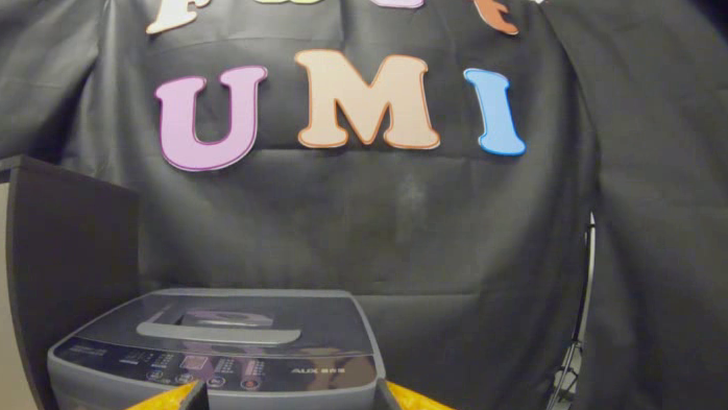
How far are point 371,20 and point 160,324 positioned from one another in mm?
958

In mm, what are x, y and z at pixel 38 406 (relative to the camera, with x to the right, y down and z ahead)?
(-360, 248, 178)

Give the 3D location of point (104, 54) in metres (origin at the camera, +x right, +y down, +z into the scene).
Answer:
(-0.688, -0.540, 0.675)

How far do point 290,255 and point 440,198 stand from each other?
1.227 ft

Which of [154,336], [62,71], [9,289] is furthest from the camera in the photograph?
[62,71]

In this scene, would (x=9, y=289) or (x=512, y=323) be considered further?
(x=512, y=323)

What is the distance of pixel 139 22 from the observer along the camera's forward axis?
73.8 centimetres

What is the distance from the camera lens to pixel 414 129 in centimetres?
78.7

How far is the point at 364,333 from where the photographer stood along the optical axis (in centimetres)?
37.2

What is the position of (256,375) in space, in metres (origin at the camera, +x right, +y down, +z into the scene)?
(-0.094, 0.176, 0.263)

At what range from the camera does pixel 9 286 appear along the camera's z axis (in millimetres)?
193

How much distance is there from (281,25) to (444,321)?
37.88 inches

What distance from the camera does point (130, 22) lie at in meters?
0.727

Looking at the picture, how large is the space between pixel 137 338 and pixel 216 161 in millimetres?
523

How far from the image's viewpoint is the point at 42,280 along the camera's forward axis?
0.800 feet

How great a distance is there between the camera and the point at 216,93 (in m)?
0.744

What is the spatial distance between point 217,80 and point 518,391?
1.291 metres

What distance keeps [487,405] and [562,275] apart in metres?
0.471

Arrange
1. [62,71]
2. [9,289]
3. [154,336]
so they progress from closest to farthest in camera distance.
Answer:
[9,289], [154,336], [62,71]

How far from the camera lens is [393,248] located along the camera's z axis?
75.5 centimetres

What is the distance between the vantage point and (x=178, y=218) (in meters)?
0.702

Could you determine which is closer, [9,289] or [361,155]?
[9,289]
